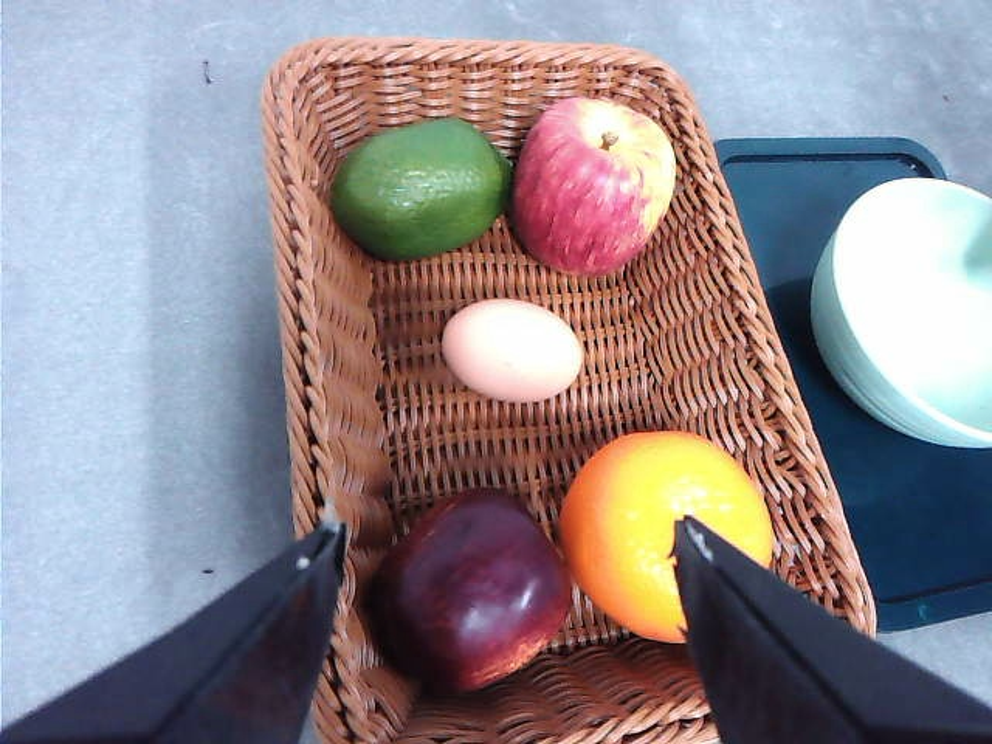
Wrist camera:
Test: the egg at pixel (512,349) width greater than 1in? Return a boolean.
true
